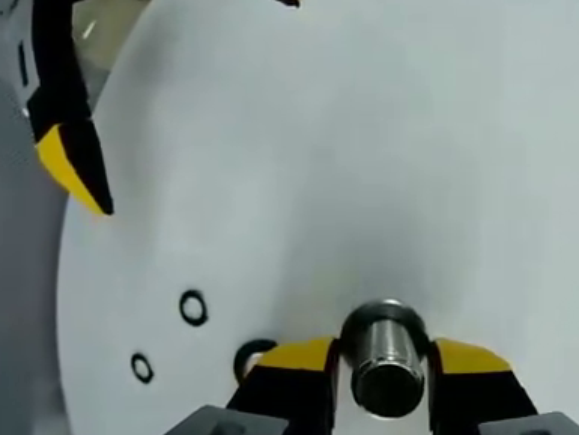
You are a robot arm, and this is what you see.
I want to know how far pixel (525, 339) is from the camera.
1. 6 cm 2. 11 cm
2.
What's the depth of pixel (337, 237) in this frame?
1. 10 cm 2. 14 cm
2.
Is pixel (125, 288) more in the foreground than pixel (325, 202)?
1. Yes 2. No
2.
Is the camera more than 5.7 cm away from pixel (462, 223)?
1. No 2. Yes
2.
Estimate how far from the lens pixel (227, 349) is.
1. 3 cm 2. 15 cm 3. 9 cm 4. 5 cm
2.
